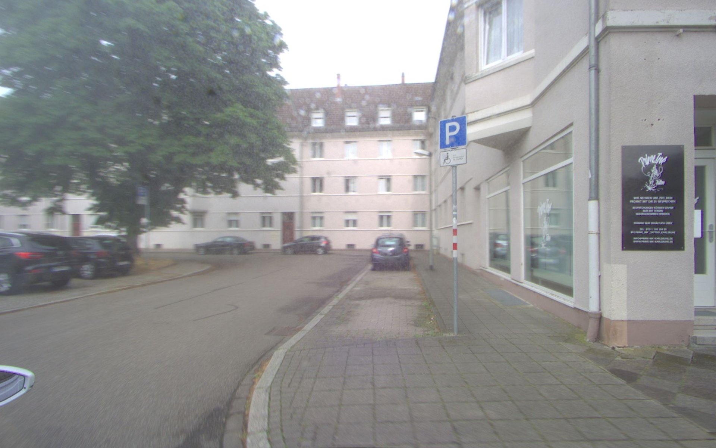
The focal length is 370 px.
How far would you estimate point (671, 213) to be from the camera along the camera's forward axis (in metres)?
4.47

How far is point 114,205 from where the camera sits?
57.2 ft

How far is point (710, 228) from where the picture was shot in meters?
5.28

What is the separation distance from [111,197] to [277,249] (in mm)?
16975

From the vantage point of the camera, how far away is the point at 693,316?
4434 mm

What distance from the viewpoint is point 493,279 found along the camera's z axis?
10.4 meters

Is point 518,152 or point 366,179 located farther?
point 366,179

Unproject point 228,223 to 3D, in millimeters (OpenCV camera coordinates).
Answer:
(-12051, -686, 33900)

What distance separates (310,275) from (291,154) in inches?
322

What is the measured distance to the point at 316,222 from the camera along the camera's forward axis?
33189mm

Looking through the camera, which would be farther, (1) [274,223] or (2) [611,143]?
(1) [274,223]

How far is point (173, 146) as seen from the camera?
15.2m

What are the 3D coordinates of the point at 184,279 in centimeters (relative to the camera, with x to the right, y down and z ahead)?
(-635, 169, 1335)

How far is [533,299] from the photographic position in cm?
732

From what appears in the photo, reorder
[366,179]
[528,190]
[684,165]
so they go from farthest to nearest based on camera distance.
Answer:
1. [366,179]
2. [528,190]
3. [684,165]

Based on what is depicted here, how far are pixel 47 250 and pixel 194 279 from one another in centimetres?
422

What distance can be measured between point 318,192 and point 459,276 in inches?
883

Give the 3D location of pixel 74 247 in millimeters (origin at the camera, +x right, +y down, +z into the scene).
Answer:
(-8549, 475, 11010)

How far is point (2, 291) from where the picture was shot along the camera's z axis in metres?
9.61

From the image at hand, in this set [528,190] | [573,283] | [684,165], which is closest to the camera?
[684,165]

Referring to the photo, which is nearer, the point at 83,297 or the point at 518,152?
the point at 518,152

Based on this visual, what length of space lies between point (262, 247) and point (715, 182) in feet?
103

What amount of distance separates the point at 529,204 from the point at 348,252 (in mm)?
23021
